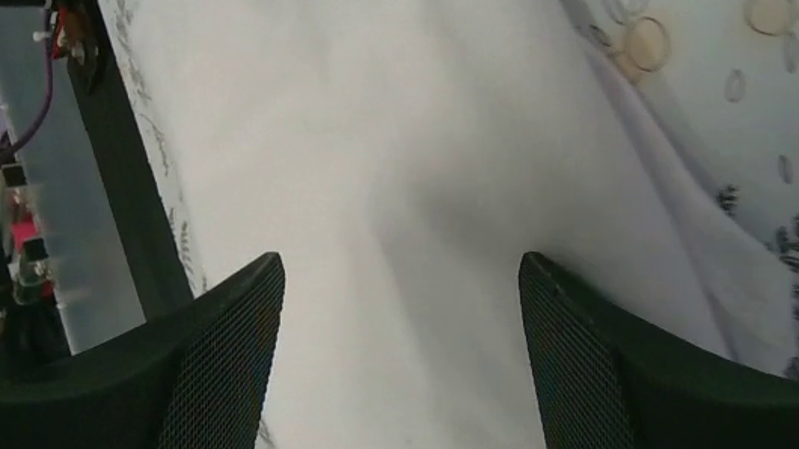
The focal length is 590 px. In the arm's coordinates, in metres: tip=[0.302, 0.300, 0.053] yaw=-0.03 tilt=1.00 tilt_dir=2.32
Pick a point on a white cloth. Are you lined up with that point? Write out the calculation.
White cloth: pixel (386, 110)
Where the gripper would land if it went straight down: (478, 240)
Gap right in the picture ≈ -0.037 m
Gap up in the picture ≈ 0.034 m
Picture right, in the arm's axes = (cos(yaw), sin(yaw)) = (cos(-0.03), sin(-0.03)) = (1.000, -0.030)
Picture up, in the arm's axes = (-sin(yaw), cos(yaw)) = (0.030, 1.000)
Move = gap right × picture right + gap up × picture up = -0.037 × (1.000, -0.030) + 0.034 × (0.030, 1.000) = (-0.036, 0.035) m
New position = tip + move = (0.302, 0.300) + (-0.036, 0.035) = (0.266, 0.335) m
Length of the move = √((-0.036)² + 0.035²) = 0.050 m
Lined up (within 0.02 m)? 0.050 ≥ 0.02, so no
